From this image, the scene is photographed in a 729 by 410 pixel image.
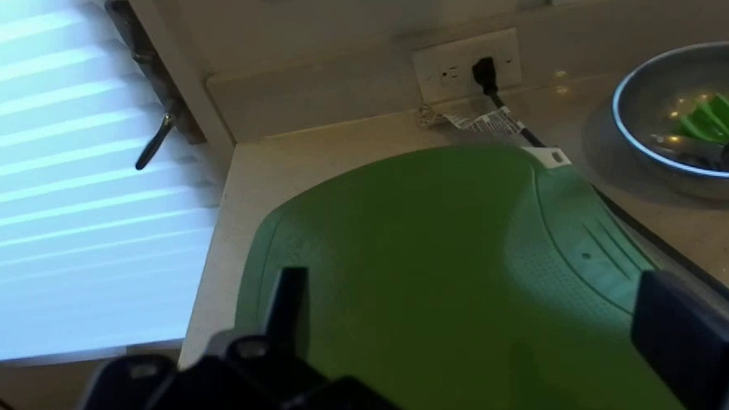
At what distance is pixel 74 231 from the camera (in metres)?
1.047

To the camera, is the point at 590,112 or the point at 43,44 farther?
the point at 43,44

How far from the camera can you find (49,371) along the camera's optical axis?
1442 mm

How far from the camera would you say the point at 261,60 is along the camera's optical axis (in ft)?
2.501

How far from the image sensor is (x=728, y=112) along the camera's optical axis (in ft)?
1.894

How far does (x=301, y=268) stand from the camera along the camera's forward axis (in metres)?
0.151

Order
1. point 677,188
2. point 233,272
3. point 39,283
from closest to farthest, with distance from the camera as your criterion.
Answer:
point 677,188
point 233,272
point 39,283

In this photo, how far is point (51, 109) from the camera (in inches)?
33.68

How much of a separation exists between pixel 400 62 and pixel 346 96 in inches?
3.41

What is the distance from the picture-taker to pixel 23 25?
2.494 ft

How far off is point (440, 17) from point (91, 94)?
19.19 inches

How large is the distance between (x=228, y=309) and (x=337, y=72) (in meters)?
0.327

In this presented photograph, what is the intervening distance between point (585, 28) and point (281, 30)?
1.149ft

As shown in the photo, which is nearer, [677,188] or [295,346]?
[295,346]

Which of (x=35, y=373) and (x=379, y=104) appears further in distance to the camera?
(x=35, y=373)

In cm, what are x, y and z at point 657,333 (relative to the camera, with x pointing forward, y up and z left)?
(14.9, -3.2, -7.2)

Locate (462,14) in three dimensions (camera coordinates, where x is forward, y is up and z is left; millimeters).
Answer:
(701, 220, -113)

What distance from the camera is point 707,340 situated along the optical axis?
0.128 m

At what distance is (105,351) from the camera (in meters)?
1.331

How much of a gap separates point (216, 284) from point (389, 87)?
330 mm

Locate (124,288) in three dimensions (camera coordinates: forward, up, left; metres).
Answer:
(1.163, -0.162, 0.464)

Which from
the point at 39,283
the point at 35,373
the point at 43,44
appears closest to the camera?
the point at 43,44

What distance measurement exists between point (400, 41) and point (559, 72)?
0.193 metres
